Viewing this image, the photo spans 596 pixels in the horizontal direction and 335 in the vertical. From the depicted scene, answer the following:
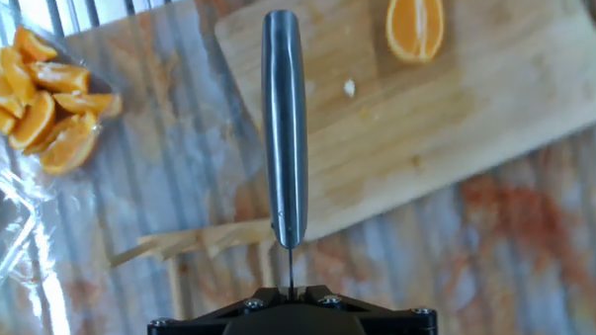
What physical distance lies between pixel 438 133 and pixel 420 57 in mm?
75

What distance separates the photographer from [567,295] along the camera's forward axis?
430 mm

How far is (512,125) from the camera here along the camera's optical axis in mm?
428

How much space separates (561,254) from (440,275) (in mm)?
117

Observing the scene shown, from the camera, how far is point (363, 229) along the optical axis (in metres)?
0.44

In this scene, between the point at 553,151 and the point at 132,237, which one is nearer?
the point at 553,151

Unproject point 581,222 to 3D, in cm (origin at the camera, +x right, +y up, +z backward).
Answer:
(27.2, -5.3, -42.9)

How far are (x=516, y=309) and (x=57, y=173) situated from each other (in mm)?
471

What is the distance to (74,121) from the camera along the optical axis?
43.9 cm

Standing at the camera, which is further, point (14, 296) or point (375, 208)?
point (14, 296)

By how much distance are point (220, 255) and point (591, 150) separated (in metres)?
0.37

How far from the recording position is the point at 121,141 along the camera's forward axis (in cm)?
46.2

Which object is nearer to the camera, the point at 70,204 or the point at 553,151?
the point at 553,151

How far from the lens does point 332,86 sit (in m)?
0.44

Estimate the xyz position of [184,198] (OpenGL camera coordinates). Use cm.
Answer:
(-11.7, -3.2, -45.8)

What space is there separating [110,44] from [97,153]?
0.11 meters

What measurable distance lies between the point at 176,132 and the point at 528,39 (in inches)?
14.04

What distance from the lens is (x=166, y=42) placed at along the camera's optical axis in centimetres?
46.0

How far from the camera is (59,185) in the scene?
0.46 metres

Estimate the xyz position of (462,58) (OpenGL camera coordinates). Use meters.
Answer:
(0.157, 0.104, -0.433)

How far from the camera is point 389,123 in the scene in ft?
1.42
